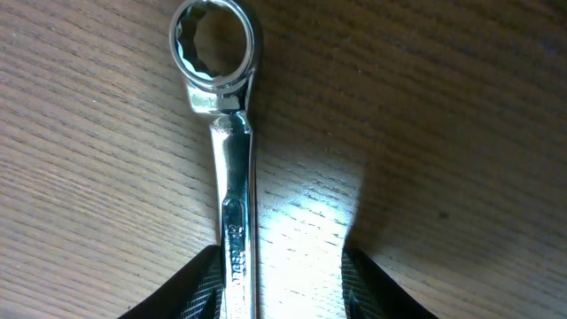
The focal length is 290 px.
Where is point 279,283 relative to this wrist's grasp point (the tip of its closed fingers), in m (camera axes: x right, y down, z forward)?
(-0.001, 0.013, 0.012)

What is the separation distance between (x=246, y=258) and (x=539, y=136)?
0.09m

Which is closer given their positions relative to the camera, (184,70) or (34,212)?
(184,70)

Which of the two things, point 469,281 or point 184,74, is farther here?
point 469,281

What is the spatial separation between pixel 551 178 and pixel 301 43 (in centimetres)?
7.6

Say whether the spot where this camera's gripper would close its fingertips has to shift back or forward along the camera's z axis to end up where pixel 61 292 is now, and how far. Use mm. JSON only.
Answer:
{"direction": "forward", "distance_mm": 32}

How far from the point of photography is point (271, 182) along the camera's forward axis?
8.9cm

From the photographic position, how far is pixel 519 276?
9.2 cm

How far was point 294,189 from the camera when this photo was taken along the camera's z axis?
8.9cm

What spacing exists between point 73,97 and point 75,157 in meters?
0.02

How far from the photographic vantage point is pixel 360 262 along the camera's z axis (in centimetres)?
8.0

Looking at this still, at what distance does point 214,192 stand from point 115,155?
0.111ft

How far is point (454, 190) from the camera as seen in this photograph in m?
0.08

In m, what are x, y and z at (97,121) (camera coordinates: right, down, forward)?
(-0.057, -0.012, 0.087)

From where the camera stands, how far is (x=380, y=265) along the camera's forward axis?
0.10 meters

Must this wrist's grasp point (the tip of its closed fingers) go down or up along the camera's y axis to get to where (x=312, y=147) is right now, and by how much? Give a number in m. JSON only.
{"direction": "up", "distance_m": 0.037}

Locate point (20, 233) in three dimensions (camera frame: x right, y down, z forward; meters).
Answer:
(-0.105, 0.029, 0.113)

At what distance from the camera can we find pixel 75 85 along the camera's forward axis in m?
0.08

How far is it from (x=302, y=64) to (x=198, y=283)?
6.0 centimetres

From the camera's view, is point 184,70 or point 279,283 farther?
point 279,283

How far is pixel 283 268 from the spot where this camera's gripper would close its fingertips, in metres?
0.01

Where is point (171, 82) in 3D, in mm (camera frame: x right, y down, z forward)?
(-31, -21, 79)

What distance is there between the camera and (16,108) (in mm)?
88

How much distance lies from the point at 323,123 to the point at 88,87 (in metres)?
0.07

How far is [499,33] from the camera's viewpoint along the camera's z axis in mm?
64
